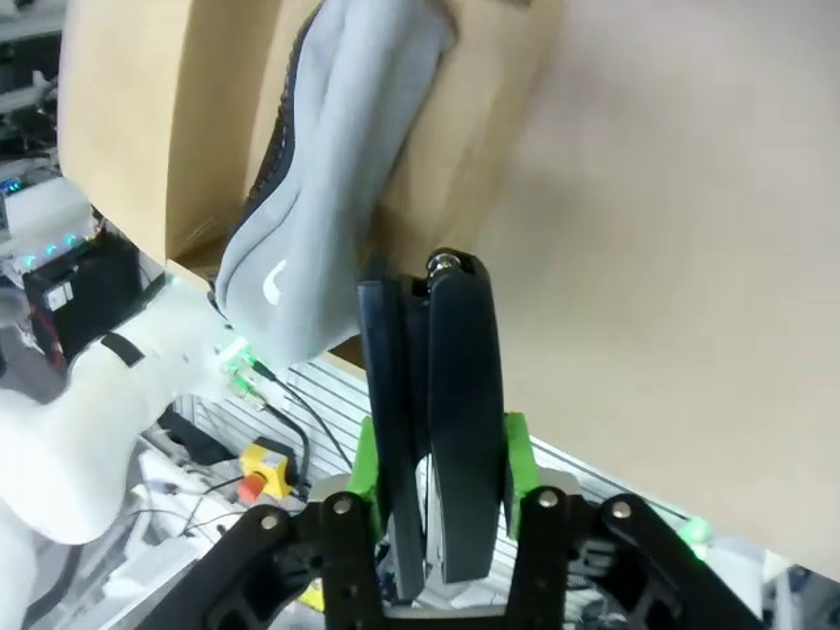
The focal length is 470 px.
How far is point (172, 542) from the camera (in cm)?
86.0
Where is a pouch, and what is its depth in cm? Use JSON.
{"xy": [340, 171], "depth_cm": 20.2}
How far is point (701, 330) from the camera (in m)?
0.273
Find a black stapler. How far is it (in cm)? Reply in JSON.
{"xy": [453, 353], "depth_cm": 11.7}
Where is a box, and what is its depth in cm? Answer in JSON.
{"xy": [138, 120], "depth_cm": 26.1}
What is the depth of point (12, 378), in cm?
281.6
